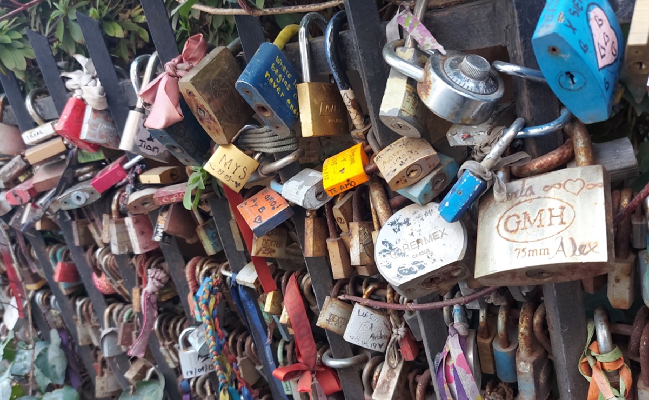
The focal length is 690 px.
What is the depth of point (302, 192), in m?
0.492
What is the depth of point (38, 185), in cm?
71.7
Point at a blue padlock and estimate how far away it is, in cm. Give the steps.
Pixel: (272, 84)
Edges: (274, 132), (280, 32)
Size in pixels = sqrt((280 - 274)^2 + (132 - 32)^2) = 100 px
Real size ≈ 6.7 cm
Distance = focal length * real size / size in pixels = 690 * 6.7 / 100 = 46.2 cm
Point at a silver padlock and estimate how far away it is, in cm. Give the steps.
Pixel: (423, 252)
Edges: (376, 242), (471, 260)
Size in pixels = sqrt((471 - 376)^2 + (260 - 242)^2) = 97 px
Real size ≈ 6.1 cm
Distance = focal length * real size / size in pixels = 690 * 6.1 / 97 = 43.4 cm
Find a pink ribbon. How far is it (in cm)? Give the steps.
Pixel: (169, 85)
Edges: (149, 127), (199, 33)
Size in pixels = sqrt((199 - 149)^2 + (127 - 33)^2) = 106 px
Real size ≈ 7.8 cm
Distance = focal length * real size / size in pixels = 690 * 7.8 / 106 = 50.8 cm
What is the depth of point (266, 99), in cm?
45.5
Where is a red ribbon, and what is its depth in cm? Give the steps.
Pixel: (303, 348)
Edges: (288, 280), (326, 394)
Size in pixels = sqrt((326 - 288)^2 + (394 - 280)^2) = 120 px
Real size ≈ 10.4 cm
Distance = focal length * real size / size in pixels = 690 * 10.4 / 120 = 59.8 cm
